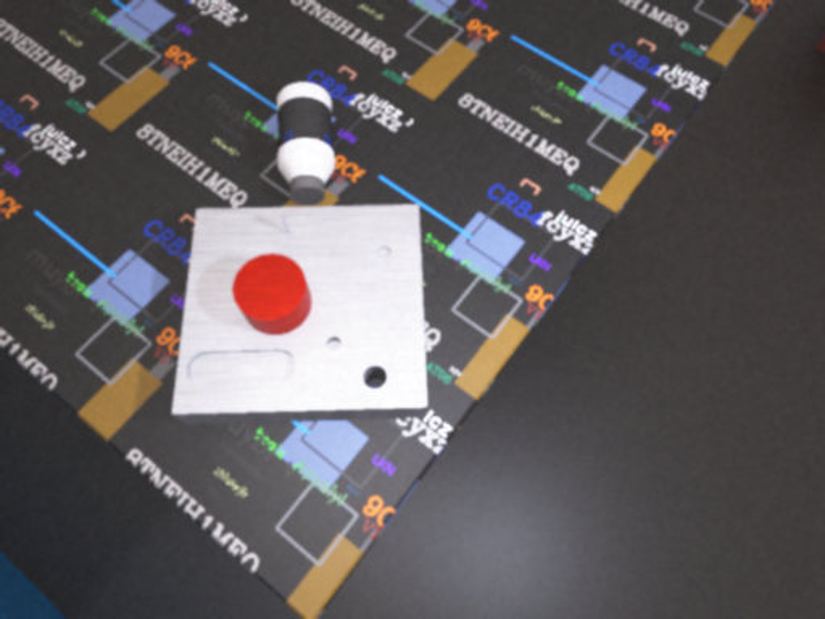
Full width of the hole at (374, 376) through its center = 0.019m
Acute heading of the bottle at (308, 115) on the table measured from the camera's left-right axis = 85 deg
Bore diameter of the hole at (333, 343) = 0.012m
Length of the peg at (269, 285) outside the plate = 0.033m
